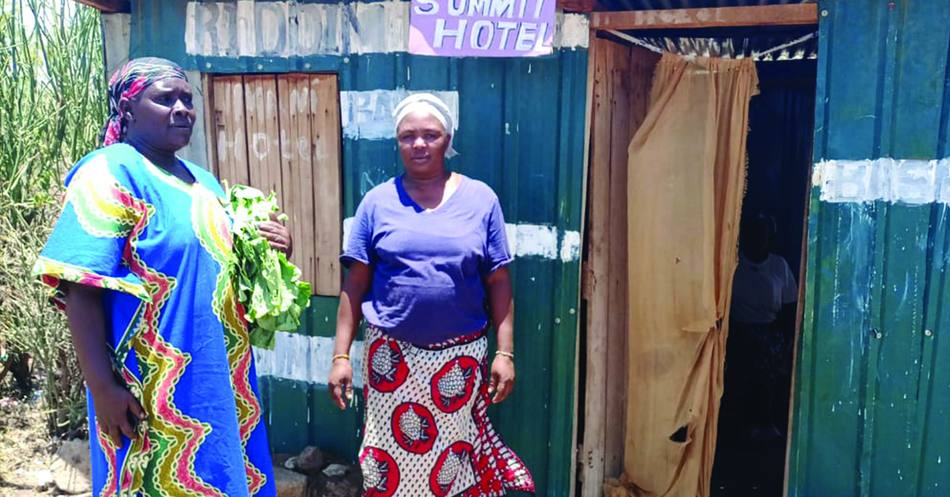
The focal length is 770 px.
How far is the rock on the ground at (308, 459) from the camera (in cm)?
408.2
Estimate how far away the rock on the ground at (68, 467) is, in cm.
441.8
